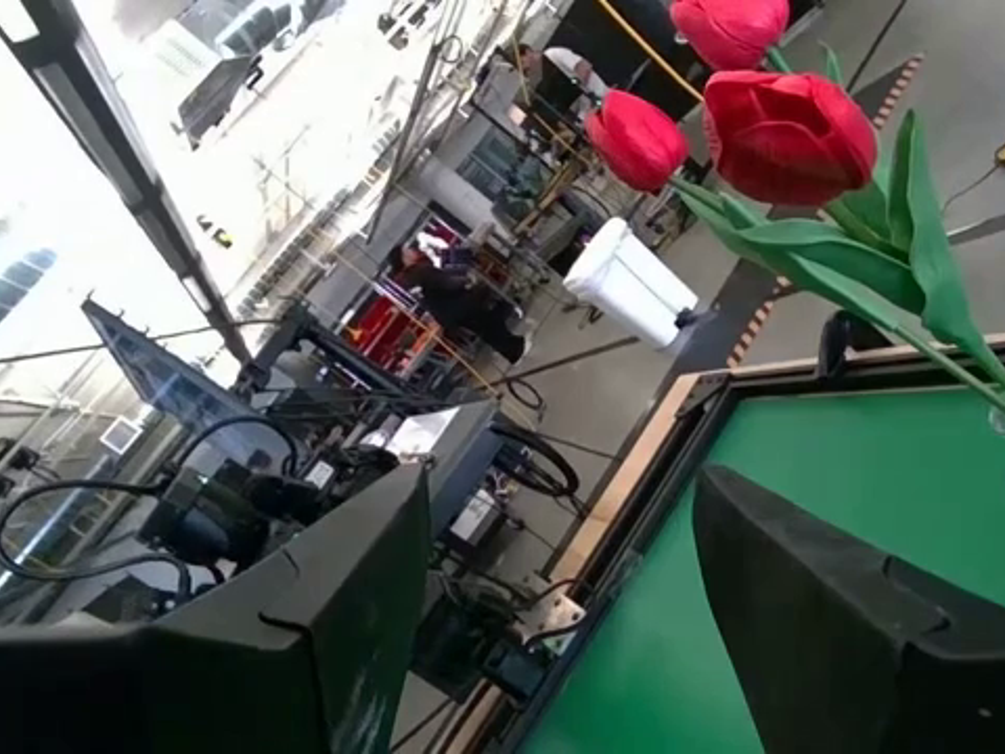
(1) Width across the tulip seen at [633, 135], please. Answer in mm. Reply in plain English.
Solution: About 42 millimeters.
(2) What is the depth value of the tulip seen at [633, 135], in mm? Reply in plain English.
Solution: Looks like 284 millimeters.
